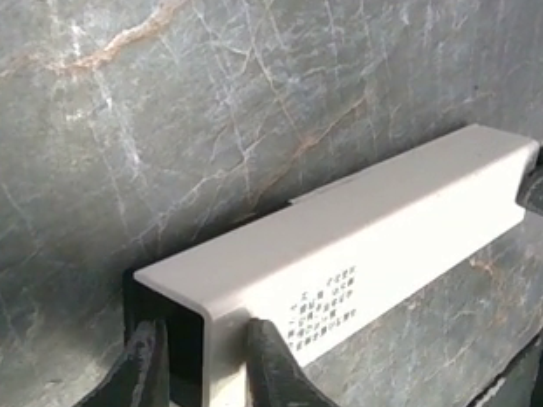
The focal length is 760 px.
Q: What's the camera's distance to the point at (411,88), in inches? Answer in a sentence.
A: From where the picture was taken, the point at (411,88) is about 8.6in away.
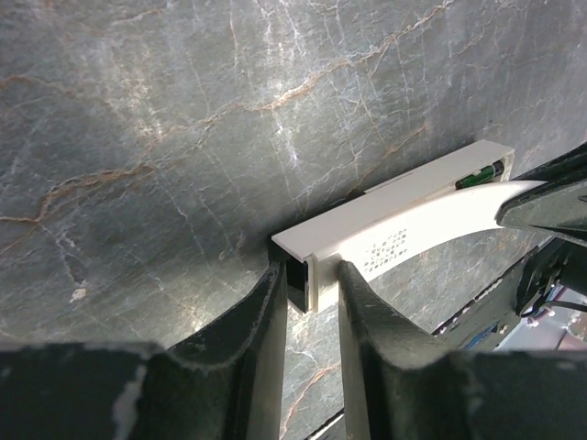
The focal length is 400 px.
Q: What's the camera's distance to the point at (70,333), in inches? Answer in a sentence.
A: From where the picture was taken, the point at (70,333) is about 4.7in away.
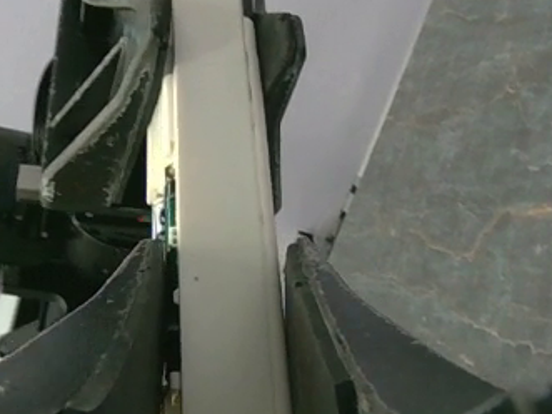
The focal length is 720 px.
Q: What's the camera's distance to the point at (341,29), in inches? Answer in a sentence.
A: From where the picture was taken, the point at (341,29) is about 28.6in away.
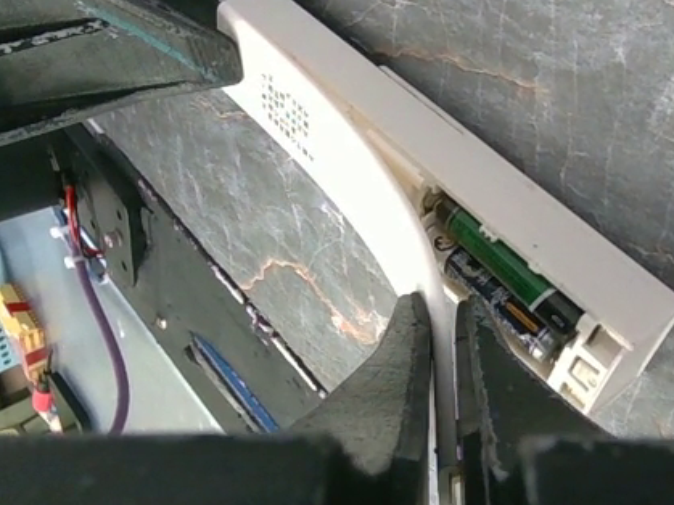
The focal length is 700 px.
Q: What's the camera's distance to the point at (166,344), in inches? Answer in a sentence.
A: From where the picture was taken, the point at (166,344) is about 17.2in away.
